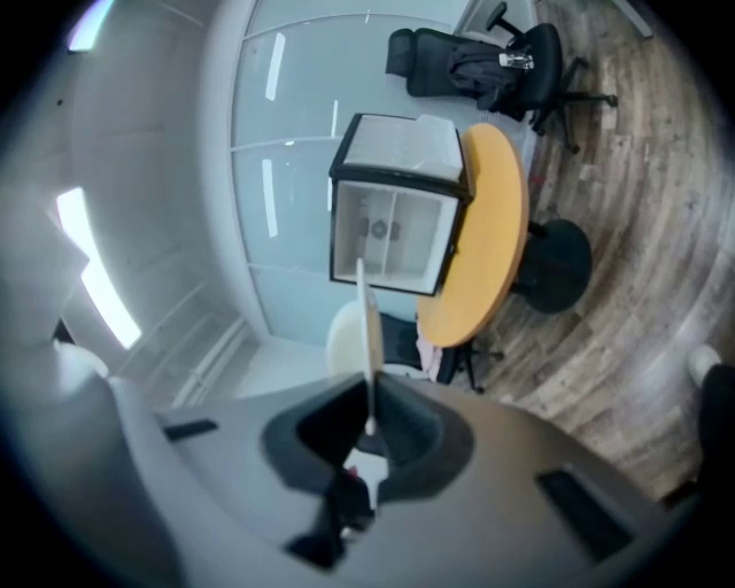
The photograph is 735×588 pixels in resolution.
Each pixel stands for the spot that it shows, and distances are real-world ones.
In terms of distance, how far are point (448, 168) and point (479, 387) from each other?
5.032 feet

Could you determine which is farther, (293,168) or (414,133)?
(293,168)

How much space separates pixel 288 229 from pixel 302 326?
3.706ft

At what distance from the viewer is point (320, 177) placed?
105.2cm

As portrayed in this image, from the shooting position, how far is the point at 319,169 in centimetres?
102.2

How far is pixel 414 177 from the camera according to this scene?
453 millimetres

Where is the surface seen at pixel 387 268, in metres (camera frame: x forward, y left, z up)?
(0.822, -0.085, 0.106)

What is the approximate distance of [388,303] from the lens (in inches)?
60.42

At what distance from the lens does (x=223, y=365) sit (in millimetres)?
1654

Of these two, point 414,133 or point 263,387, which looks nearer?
point 414,133

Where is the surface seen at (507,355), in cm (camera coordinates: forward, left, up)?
(100.0, -97.5, -46.4)

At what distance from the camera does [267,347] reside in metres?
2.134

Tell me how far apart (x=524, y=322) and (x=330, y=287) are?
5.058 ft

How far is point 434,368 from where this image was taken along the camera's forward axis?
1.281 m

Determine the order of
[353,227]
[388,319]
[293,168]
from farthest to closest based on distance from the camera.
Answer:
[388,319] → [293,168] → [353,227]

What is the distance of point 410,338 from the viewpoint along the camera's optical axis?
154.8 cm

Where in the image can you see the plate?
(371, 326)

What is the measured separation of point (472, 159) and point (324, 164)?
36.92 inches
